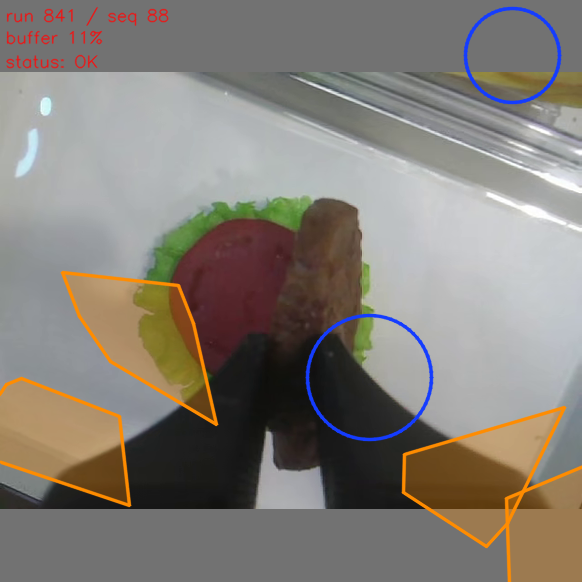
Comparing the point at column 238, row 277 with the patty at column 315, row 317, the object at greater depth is the point at column 238, row 277.
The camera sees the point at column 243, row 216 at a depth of 8.7 in.
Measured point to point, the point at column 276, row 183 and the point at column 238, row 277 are 2.3 in apart.
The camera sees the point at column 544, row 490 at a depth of 9.5 in.
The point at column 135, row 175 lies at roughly 9.6 in from the camera.
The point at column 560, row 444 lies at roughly 9.5 in from the camera.
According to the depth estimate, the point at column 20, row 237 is 9.9 in from the camera.
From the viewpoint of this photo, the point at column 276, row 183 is 9.5 in away.
